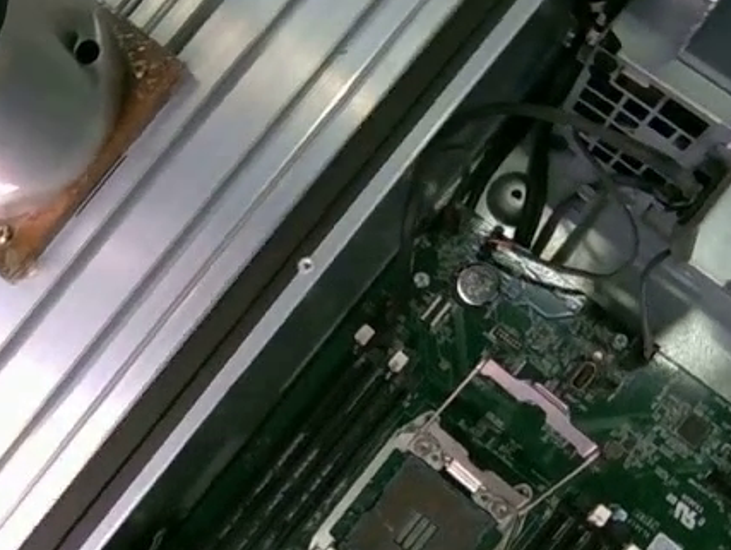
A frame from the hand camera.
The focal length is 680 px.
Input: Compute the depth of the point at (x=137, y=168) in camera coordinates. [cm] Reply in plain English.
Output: The distance from the camera to the point at (x=137, y=168) is 38.9 cm.
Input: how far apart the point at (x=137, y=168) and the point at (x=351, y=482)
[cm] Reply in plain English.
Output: The Euclidean distance from the point at (x=137, y=168) to the point at (x=351, y=482) measures 21.2 cm.
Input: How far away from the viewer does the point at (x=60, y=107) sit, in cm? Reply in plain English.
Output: The estimated depth of the point at (x=60, y=107) from the camera is 34.2 cm.
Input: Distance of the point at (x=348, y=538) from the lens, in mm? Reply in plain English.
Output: The distance from the camera to the point at (x=348, y=538) is 317 mm.
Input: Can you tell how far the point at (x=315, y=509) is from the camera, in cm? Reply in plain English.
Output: Along the camera's viewing axis, the point at (x=315, y=509) is 32.1 cm out.
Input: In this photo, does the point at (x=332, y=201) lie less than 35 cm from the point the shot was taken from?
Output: yes
